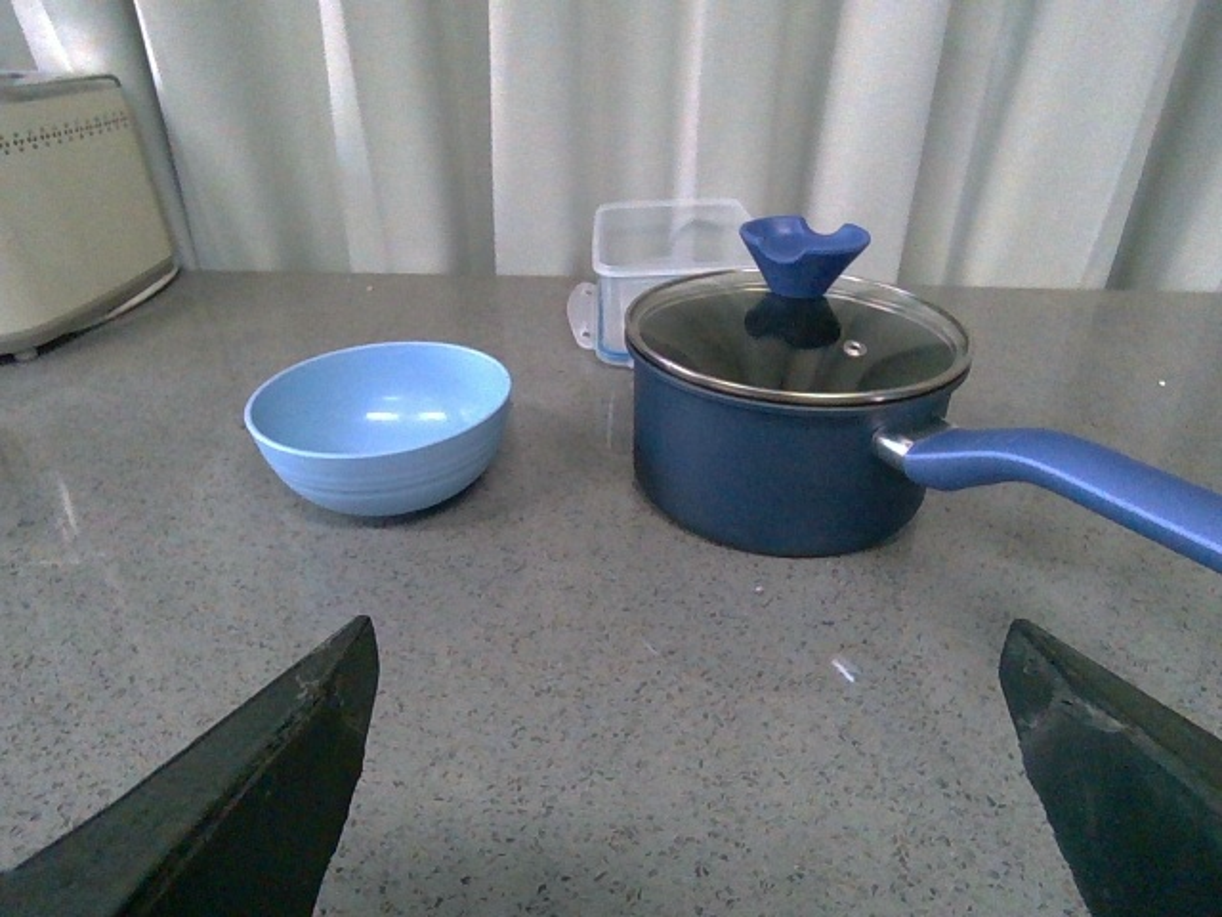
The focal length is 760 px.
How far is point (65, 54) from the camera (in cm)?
64.5
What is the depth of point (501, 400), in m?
0.383
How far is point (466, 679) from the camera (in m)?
0.303
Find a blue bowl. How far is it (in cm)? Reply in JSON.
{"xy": [375, 428], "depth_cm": 44.8}
